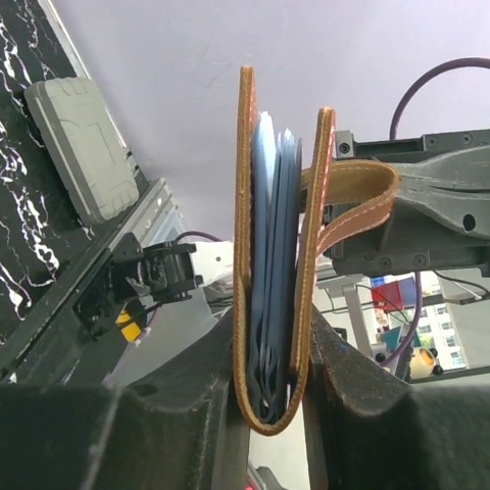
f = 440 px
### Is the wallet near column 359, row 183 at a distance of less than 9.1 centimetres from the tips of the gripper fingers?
yep

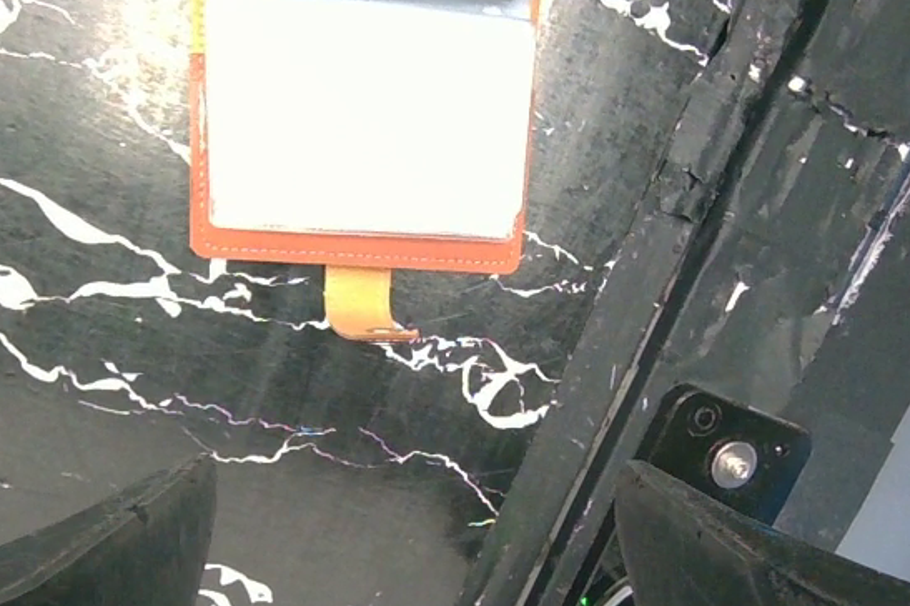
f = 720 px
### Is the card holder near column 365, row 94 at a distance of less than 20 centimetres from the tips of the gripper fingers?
yep

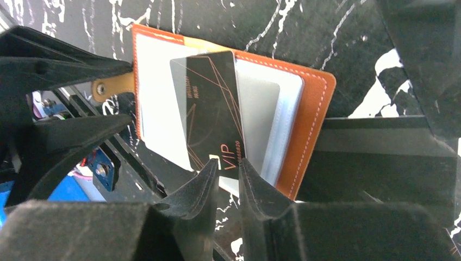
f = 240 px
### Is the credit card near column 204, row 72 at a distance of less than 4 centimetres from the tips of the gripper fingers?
nope

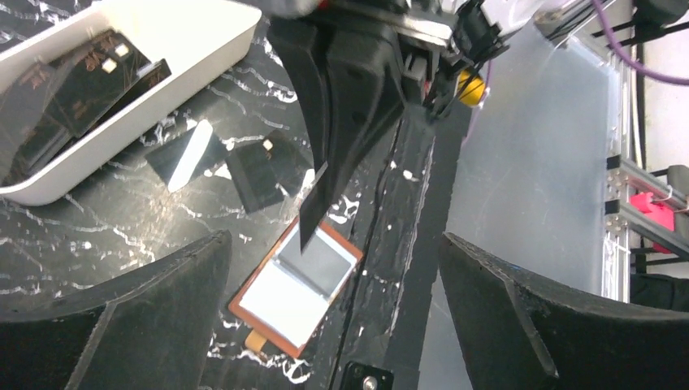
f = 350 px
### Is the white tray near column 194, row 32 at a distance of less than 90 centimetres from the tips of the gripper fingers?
yep

